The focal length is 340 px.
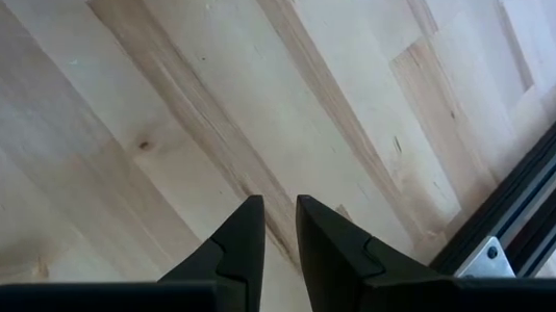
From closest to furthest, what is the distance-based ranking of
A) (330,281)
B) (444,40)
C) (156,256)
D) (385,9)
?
(330,281)
(156,256)
(385,9)
(444,40)

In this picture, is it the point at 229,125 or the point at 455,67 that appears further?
the point at 455,67

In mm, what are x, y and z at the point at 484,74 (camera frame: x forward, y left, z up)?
(288, -169, 67)

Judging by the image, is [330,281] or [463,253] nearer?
[330,281]

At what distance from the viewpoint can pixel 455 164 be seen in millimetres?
281

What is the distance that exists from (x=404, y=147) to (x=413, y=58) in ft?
0.213

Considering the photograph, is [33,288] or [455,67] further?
[455,67]

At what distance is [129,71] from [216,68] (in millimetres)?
47

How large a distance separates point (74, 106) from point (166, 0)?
74mm

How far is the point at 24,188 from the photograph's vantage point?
0.154m

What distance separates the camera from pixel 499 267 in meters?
0.274

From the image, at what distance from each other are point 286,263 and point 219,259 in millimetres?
164

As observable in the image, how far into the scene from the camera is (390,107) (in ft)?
0.816

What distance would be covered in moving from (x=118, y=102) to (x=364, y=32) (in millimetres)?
165

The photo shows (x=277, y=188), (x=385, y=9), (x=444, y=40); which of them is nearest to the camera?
(x=277, y=188)

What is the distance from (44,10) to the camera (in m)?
0.153

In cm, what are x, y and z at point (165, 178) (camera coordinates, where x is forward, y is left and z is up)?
(18.3, 6.2, -1.2)

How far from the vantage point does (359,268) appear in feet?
0.214

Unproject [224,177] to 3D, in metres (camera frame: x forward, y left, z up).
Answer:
(0.199, 0.032, -0.013)

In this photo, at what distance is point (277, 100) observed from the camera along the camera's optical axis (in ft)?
0.688

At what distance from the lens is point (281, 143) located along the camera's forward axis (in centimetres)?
21.3

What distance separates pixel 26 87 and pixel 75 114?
2.4 centimetres

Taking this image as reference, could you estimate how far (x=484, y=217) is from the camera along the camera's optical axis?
0.289 m
